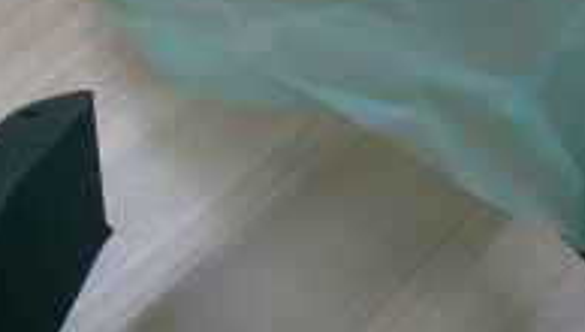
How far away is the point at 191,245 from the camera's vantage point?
0.391 ft

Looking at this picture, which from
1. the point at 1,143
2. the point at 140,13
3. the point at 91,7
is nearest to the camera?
the point at 1,143

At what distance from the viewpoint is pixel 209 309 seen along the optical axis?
113 mm

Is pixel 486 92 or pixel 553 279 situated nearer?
pixel 486 92

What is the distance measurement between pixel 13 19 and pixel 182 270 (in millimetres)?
76

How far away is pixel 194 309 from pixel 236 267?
0.010 m

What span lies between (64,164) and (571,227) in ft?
0.224

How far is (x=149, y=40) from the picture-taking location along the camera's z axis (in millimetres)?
121

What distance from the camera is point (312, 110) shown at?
0.434ft

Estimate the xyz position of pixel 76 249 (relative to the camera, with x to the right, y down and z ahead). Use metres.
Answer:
(-0.030, 0.011, 0.090)

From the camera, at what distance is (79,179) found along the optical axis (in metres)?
0.090

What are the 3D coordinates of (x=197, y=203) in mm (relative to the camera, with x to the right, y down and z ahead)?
(-18, 7, 123)

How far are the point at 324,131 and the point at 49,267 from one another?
0.214 feet

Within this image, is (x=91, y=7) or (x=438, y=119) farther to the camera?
(x=91, y=7)

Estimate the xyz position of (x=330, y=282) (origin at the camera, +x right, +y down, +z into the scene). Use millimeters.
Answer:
(6, 20, 115)

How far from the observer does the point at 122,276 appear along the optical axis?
0.382 feet

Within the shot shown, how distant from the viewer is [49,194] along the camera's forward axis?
0.266 ft

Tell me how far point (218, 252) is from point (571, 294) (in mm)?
62

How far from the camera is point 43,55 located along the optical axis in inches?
5.60

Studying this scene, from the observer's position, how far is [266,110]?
0.439ft

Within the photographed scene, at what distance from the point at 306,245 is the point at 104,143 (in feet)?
0.151

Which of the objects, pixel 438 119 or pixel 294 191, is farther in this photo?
pixel 294 191

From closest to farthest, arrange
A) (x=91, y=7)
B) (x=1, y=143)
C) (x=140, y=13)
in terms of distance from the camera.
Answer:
(x=1, y=143) < (x=140, y=13) < (x=91, y=7)
